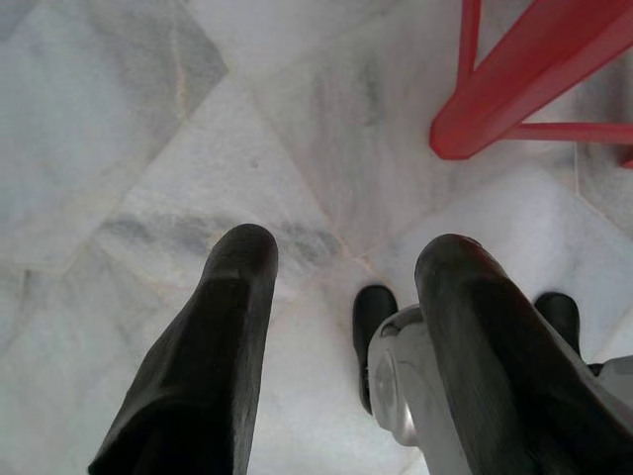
Which of these is closer to the viewer: pixel (216,265) or pixel (75,112)?
A: pixel (216,265)
B: pixel (75,112)
A: pixel (216,265)
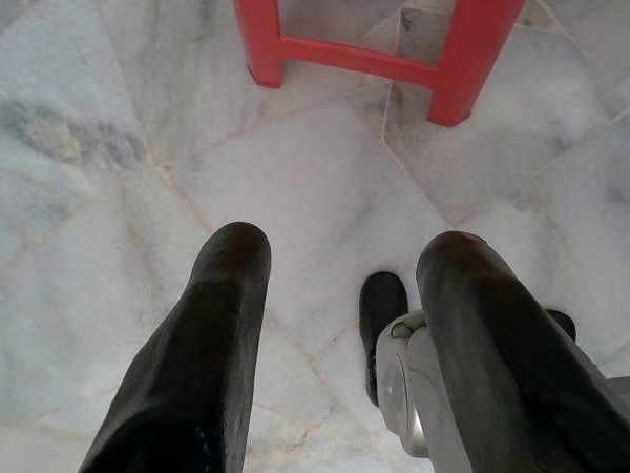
Which of these is closer to the viewer: pixel (254,310) or pixel (407,173)?
A: pixel (254,310)
B: pixel (407,173)
A: pixel (254,310)
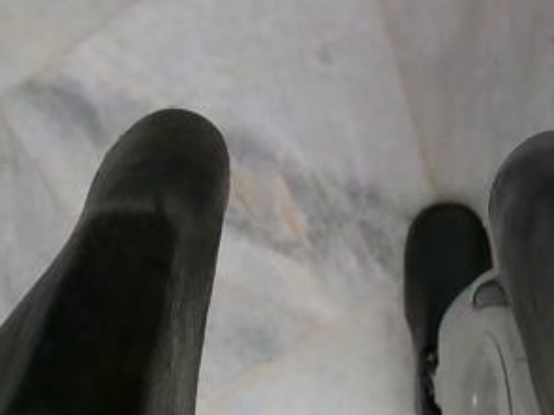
Which of these is closer to the viewer: pixel (489,363) or pixel (532,239)?
A: pixel (489,363)
B: pixel (532,239)
B: pixel (532,239)
